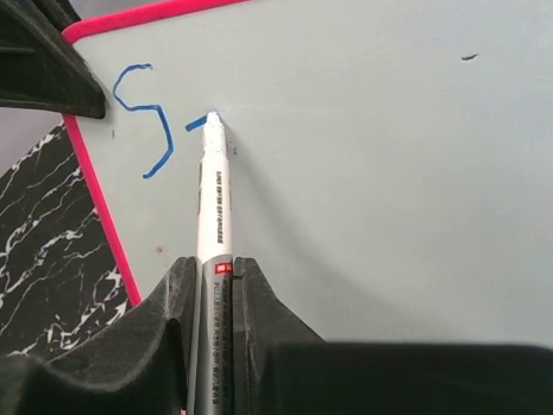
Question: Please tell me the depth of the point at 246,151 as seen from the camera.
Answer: The camera is 19.2 cm from the point at 246,151.

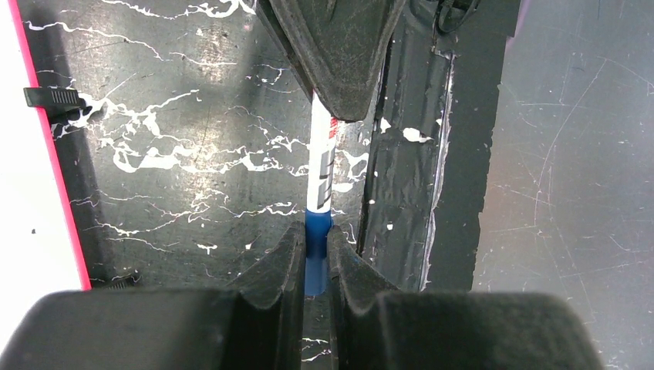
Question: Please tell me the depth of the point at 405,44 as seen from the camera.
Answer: The camera is 31.4 cm from the point at 405,44.

